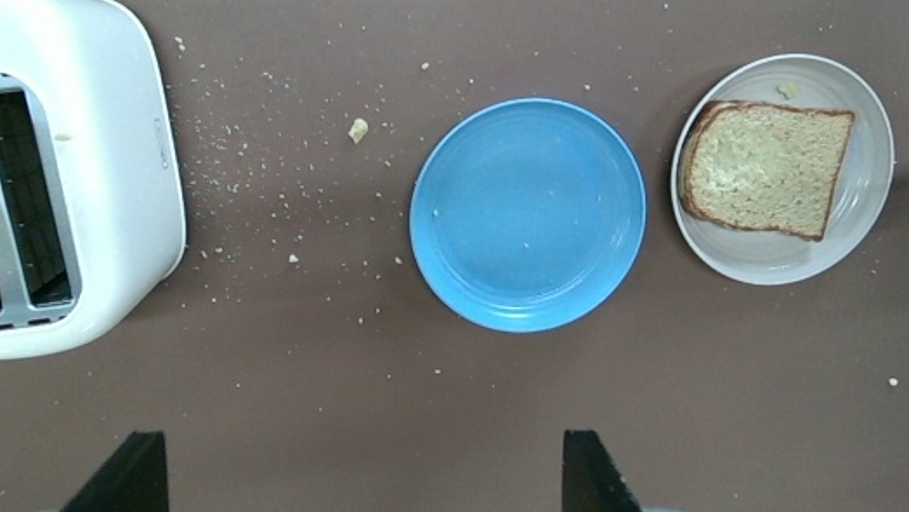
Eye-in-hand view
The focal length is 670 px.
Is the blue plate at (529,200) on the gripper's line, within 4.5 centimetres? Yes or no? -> No.
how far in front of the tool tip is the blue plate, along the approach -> That'd be 40.9 centimetres.
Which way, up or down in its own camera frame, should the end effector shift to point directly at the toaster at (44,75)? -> Move the hand up.
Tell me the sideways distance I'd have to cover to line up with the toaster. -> About 19.4 centimetres left, I think.
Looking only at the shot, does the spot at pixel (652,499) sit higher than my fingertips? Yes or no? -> No.
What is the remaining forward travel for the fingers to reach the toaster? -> 21.9 centimetres in the pointing direction.
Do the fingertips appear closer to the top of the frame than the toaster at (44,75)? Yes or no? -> No.
